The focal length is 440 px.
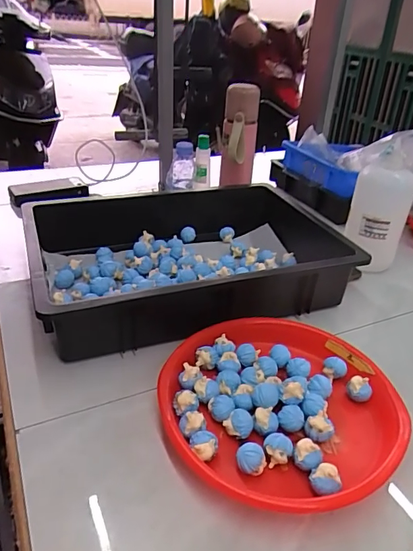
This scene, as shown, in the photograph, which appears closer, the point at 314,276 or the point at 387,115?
the point at 314,276

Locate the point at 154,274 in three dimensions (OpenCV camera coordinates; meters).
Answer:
(-0.078, -0.002, 0.660)

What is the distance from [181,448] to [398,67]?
2.354m

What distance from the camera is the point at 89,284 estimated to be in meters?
0.620

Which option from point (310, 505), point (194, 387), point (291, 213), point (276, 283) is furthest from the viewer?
point (291, 213)

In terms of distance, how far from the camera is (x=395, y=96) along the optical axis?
225.7 centimetres

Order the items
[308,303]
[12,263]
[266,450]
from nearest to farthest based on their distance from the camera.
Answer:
[266,450] < [308,303] < [12,263]

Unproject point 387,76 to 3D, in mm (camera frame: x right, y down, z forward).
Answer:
(933, -1027, 2265)

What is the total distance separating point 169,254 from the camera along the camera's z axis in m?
0.700

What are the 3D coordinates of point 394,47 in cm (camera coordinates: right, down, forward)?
(94.1, -114.1, 219.6)

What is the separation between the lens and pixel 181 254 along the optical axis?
708 millimetres

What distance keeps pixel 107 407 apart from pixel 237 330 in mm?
186

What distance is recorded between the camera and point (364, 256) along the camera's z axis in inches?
24.01

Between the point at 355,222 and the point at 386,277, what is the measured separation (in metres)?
0.111

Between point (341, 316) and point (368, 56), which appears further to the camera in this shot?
point (368, 56)

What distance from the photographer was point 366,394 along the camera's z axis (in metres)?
0.491

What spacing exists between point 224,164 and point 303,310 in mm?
369

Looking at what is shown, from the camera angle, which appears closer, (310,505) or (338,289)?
(310,505)

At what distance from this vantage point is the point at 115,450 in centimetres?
43.5

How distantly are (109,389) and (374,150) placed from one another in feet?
2.501

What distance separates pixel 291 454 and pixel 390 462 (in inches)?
3.44

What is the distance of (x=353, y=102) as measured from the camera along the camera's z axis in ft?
8.383

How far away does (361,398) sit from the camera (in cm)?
49.1
